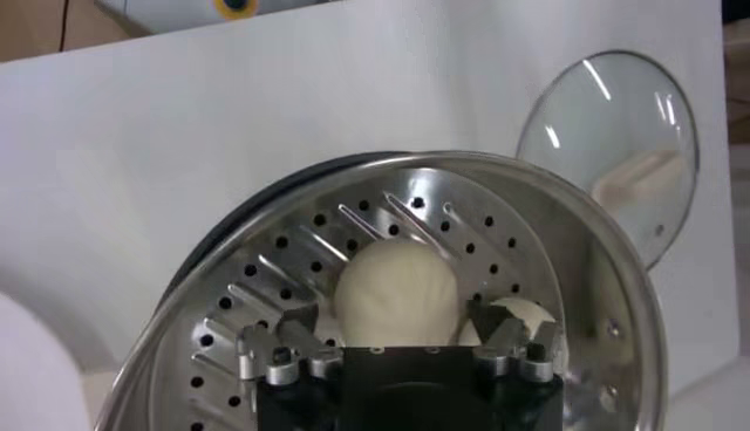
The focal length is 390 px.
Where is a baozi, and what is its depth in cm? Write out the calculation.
Location: (396, 287)
Opposite edges: (335, 292), (457, 292)
Apparent size = 457 − 335 = 122 px
Physical size ≈ 7.8 cm
Depth = focal length × physical size / apparent size = 390 × 7.8 / 122 = 24.9 cm
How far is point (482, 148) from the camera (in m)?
0.418
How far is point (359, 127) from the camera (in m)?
0.376
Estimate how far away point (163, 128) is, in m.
0.324
